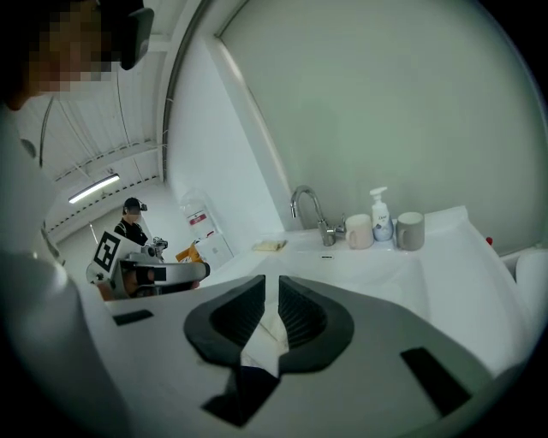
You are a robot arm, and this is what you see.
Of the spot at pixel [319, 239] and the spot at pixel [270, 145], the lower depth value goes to the spot at pixel [319, 239].
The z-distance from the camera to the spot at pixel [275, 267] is 0.62 m.
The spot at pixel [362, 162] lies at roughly 0.46 m from the camera.
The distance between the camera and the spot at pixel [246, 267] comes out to 0.60 m.
